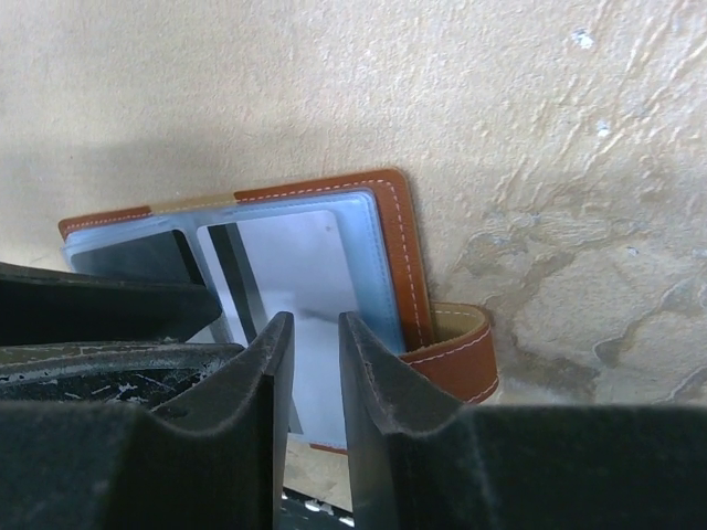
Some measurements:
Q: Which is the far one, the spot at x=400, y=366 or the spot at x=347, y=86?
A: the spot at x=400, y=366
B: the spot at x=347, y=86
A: B
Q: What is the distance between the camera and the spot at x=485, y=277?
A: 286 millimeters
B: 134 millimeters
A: B
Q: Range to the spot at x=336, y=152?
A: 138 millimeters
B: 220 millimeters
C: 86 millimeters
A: A
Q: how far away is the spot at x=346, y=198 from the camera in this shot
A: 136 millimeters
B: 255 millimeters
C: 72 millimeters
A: A
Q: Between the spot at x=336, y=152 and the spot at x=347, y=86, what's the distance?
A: 18 millimeters
